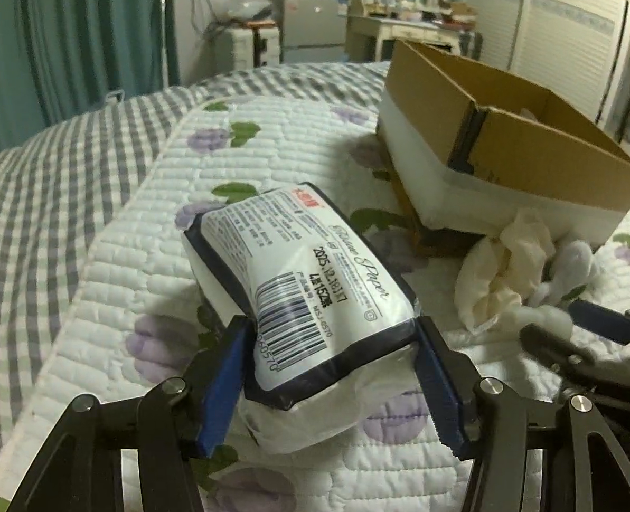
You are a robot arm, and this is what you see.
The distance from the camera to point <231, 412> is 8.4 centimeters.
Along the camera's viewing axis, point <261, 250> is 12.1 centimeters out.
The image puts point <451, 375> at a depth of 7.7 centimeters.
The distance between the lens and point <587, 317> is 15.3 centimeters.
The segment joining point <165, 346> and point <587, 317> has a length of 26.1 centimeters.
